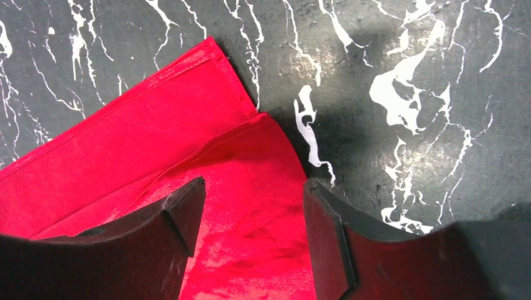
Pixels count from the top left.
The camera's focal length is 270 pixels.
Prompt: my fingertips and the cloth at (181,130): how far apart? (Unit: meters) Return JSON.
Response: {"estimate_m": 0.080}

